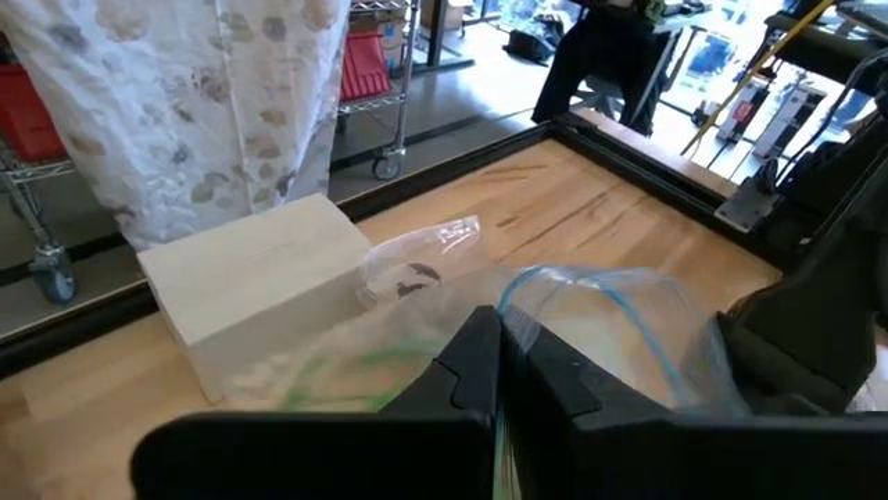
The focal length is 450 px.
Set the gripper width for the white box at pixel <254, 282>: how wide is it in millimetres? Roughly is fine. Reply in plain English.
Roughly 158 millimetres.
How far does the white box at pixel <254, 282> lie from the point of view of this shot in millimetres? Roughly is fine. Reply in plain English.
Close to 335 millimetres.
